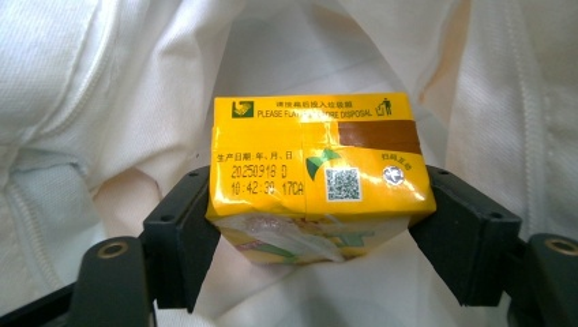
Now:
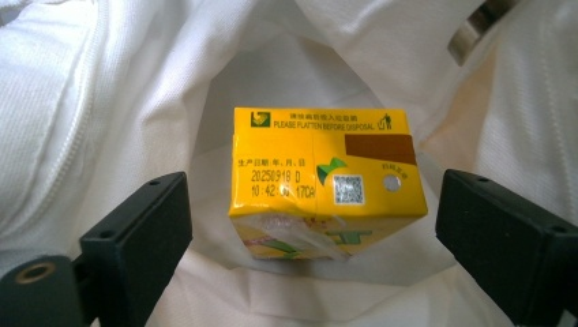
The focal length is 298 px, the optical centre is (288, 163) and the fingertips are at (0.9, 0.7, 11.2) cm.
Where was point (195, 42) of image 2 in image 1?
out of view
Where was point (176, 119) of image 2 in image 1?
[190, 57]
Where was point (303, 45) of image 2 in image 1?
[313, 17]
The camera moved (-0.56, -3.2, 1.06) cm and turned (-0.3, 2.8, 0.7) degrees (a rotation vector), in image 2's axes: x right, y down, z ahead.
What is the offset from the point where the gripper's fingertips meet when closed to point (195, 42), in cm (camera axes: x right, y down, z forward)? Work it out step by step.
Match in image 1: out of view, so can't triangulate
Depth by eye ≈ 13.2 cm
Right of the camera = (x − centre x) × depth / focal length = (195 − 288) × 13.2 / 298 = -4.1 cm
Down from the camera = (y − centre y) × depth / focal length = (42 − 163) × 13.2 / 298 = -5.4 cm
From the fingertips = (right, down, depth) − fingertips = (-4.1, -5.4, 13.2) − (0.9, 0.7, 11.2) = (-5.0, -6.1, 2.0) cm
Between the fingers? no
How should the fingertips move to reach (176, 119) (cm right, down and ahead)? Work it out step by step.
Match in image 1: (190, 57)
Lens distortion: small
Without the rotation = (190, 57) rotated by (0.3, -2.8, -0.7) degrees = (172, 55)
Shift in y = 55 − 119 = -64 px
Pixels from centre = 55 − 163 = -108 px
Depth = (focal length × move down − pixels from centre × move ahead) / shift = (298 × (-3.2) − (-108) × 1.06) / (-64) = (-953.6 − (-114.48)) / (-64) = -839.12 / (-64) = 13.1 cm
Right of the camera = (x − centre x) × depth / focal length = (176 − 288) × 13.1 / 298 = -4.9 cm
Down from the camera = (y − centre y) × depth / focal length = (119 − 163) × 13.1 / 298 = -1.9 cm
From the fingertips = (right, down, depth) − fingertips = (-4.9, -1.9, 13.1) − (0.9, 0.7, 11.2) = (-5.8, -2.6, 1.9) cm
Between the fingers? no
